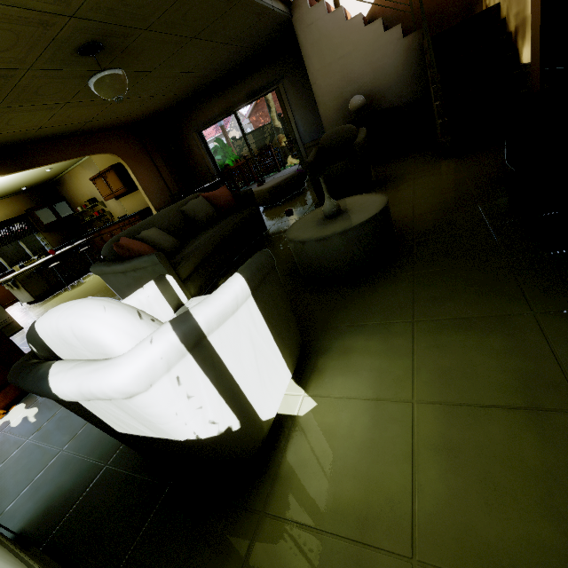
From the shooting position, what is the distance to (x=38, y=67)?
10.8 ft

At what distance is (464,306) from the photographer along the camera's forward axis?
1.47 m

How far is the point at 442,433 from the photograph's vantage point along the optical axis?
1009mm

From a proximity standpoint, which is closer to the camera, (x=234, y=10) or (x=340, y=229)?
(x=340, y=229)

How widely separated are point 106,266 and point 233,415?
217cm

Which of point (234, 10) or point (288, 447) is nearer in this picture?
point (288, 447)

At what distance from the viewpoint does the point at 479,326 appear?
133 centimetres

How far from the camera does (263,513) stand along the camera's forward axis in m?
1.01

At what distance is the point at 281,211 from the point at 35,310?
5790 millimetres

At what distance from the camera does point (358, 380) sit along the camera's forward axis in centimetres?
134

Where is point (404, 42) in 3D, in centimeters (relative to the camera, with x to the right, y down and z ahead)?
(206, -415, 487)

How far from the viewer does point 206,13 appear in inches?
149

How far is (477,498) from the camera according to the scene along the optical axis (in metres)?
0.83

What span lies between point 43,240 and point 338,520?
12.3 m

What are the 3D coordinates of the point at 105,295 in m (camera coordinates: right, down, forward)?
(-3.03, 0.19, 4.82)

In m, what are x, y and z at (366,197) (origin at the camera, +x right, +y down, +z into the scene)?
(0.72, -0.76, 2.51)

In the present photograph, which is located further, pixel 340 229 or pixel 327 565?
pixel 340 229

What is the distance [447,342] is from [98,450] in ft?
6.48

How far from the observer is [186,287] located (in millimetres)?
2672

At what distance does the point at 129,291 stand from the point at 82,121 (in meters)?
5.00

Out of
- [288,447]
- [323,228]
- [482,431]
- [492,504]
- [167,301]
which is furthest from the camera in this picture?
[323,228]

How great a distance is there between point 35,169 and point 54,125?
3.39 metres

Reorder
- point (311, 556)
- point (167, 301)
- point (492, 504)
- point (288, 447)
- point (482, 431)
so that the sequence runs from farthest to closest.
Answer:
point (167, 301) → point (288, 447) → point (482, 431) → point (311, 556) → point (492, 504)
